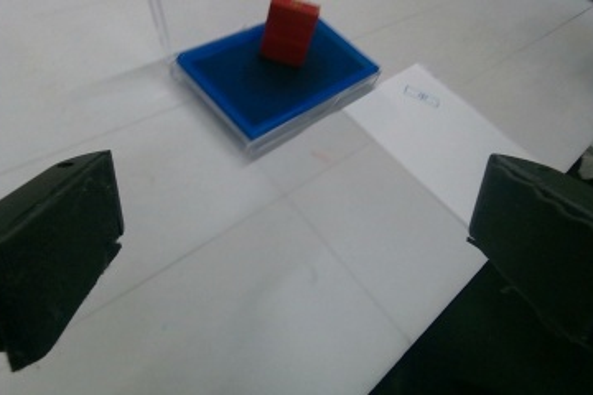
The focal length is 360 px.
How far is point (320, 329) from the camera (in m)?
0.181
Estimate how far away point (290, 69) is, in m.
0.258
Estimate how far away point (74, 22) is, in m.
0.258
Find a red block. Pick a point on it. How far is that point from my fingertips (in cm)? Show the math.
Where the fingertips would meet: pixel (287, 182), depth ~ 10.8 cm
Red block: pixel (292, 18), depth ~ 22.8 cm
Ahead = object depth - fingertip depth = 22.8 - 10.8 = 12.0 cm
Right of the fingertips ~ 0.8 cm
Down from the fingertips ~ -11.0 cm
Distance = sqrt(ahead**2 + right**2 + down**2) = sqrt(12.0**2 + 0.8**2 + (-11.0)**2) = 16.3 cm
